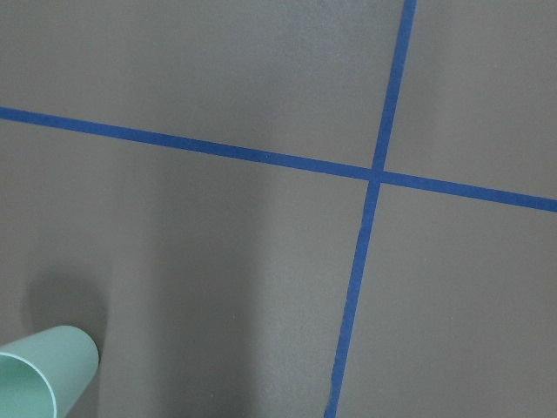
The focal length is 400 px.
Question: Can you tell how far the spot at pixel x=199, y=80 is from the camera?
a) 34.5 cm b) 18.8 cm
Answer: a)

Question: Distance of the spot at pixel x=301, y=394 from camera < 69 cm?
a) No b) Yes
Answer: b)

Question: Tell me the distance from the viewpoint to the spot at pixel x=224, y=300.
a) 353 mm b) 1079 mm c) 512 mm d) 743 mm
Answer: a)

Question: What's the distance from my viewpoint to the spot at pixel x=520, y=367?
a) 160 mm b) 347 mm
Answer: b)

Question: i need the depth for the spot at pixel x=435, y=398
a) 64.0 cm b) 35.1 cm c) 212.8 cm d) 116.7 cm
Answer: b)

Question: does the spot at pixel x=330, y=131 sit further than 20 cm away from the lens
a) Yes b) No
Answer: a)

